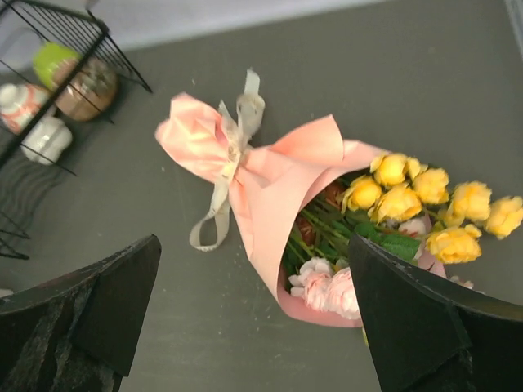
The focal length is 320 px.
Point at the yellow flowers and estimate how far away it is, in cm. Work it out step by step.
Pixel: (425, 200)
Edge pixels: (430, 168), (430, 203)
Size in the image = 203 − 168 = 35 px
True size ≈ 4.2 cm
Depth = focal length × true size ÷ size in the image = 320 × 4.2 ÷ 35 = 38.4 cm
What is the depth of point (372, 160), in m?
0.38
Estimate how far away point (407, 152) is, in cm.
47.3
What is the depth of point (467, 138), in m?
0.46
